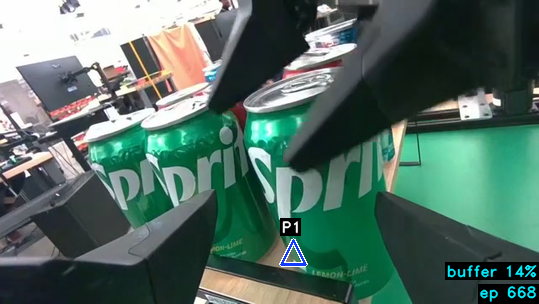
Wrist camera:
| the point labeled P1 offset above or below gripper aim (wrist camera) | 53 mm down |
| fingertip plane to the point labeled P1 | 34 mm |
